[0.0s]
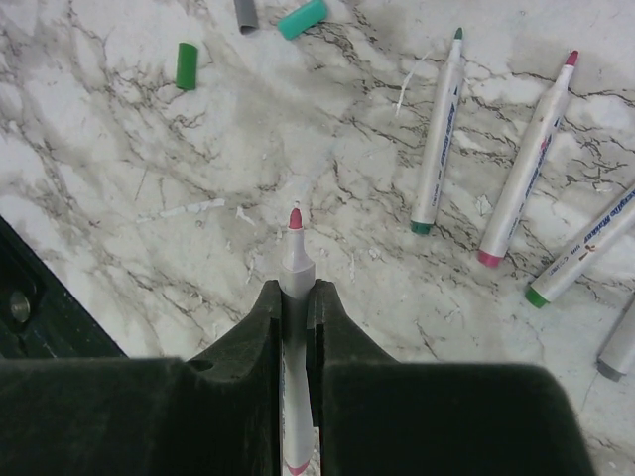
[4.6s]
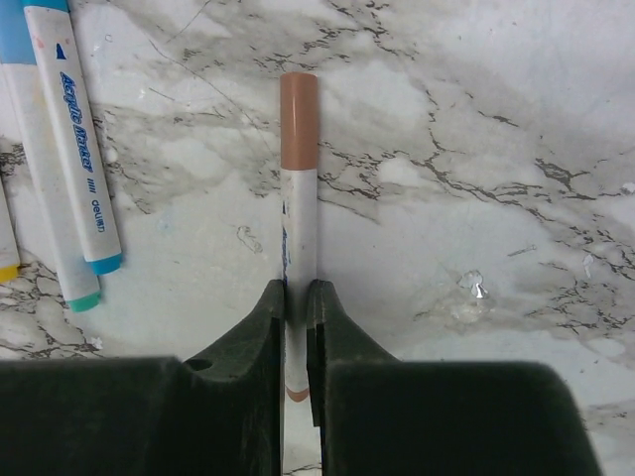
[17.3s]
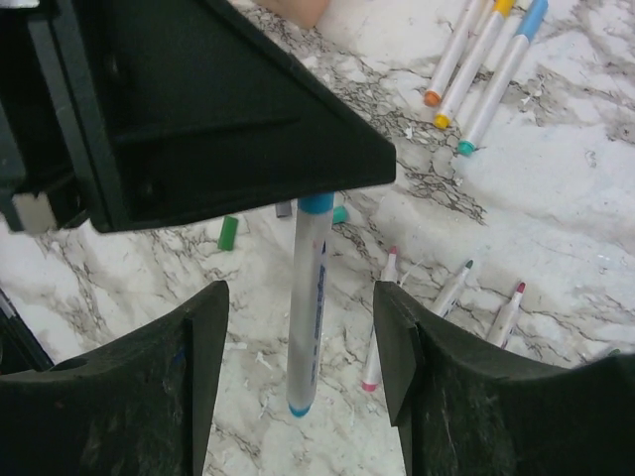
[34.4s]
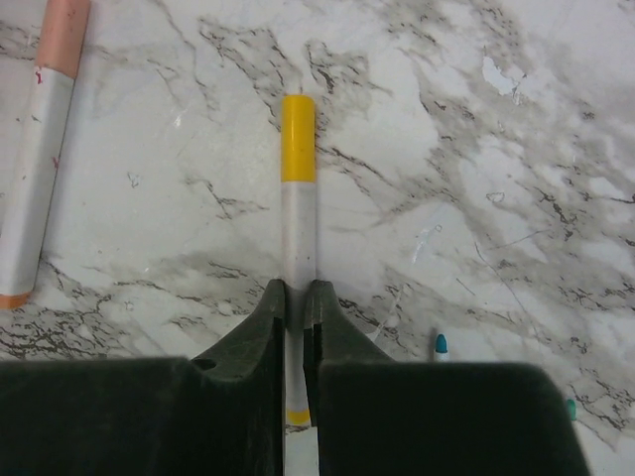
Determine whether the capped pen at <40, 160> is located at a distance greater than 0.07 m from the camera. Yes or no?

Yes

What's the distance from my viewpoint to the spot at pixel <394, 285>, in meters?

About 0.152 m

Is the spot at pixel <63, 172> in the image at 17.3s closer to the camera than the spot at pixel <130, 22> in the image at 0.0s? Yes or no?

Yes

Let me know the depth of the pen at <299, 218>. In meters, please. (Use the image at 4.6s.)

About 0.137 m

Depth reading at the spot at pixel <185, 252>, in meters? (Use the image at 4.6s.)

About 0.154 m

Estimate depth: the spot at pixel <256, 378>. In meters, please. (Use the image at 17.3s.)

About 0.333 m

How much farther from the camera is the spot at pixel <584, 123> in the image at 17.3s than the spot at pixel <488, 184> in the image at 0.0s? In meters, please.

0.058 m

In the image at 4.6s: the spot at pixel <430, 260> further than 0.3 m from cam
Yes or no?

No

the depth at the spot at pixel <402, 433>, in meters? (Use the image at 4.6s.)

About 0.030 m

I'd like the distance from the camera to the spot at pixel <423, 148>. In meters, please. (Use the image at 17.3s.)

About 0.306 m

